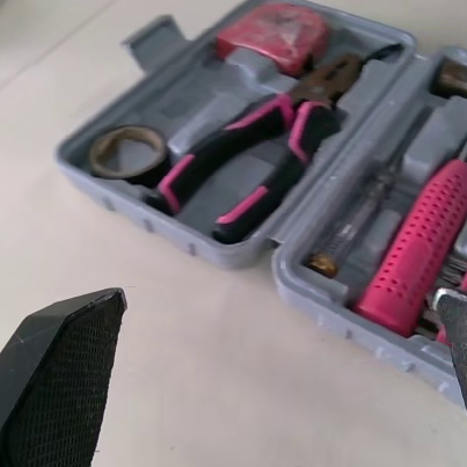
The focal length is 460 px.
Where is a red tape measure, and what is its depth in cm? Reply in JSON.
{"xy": [274, 31], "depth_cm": 28.0}
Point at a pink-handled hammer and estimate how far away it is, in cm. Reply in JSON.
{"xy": [424, 240], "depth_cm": 19.3}
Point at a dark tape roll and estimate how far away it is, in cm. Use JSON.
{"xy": [130, 151], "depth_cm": 24.3}
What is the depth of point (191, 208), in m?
0.221
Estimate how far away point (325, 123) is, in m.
0.236
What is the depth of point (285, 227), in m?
0.201
